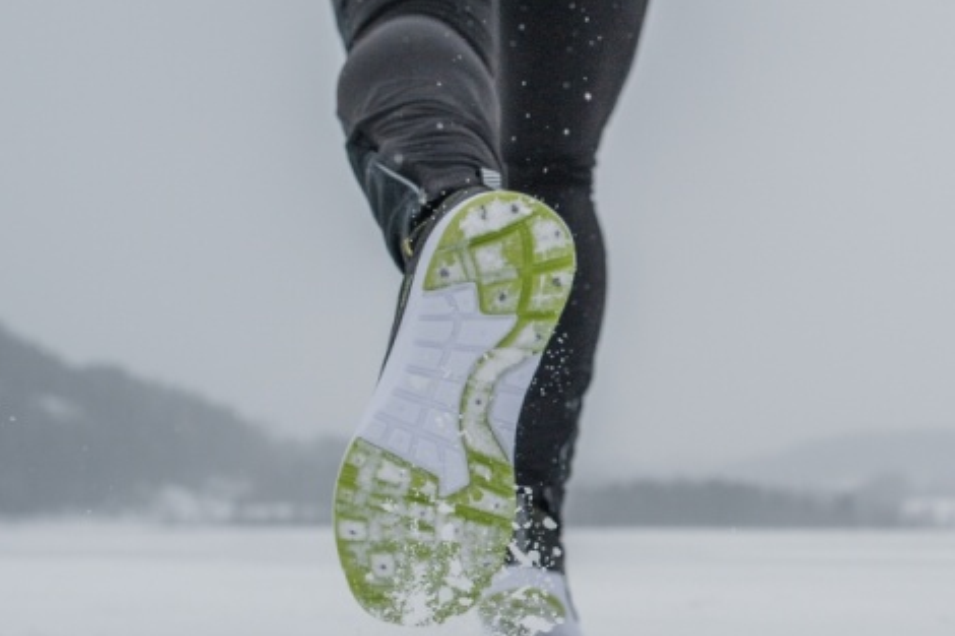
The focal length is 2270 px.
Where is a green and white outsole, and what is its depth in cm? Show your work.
Pixel: (452, 411)
Edge pixels: (391, 622), (517, 196)
Size in pixels = sqrt((517 - 391)^2 + (622 - 196)^2) = 444 px
Physical size: about 26.5 cm
Depth = focal length * physical size / size in pixels = 2270 * 26.5 / 444 = 135.5 cm
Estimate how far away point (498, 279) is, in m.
1.352
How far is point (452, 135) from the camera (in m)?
1.436
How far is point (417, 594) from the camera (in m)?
1.359
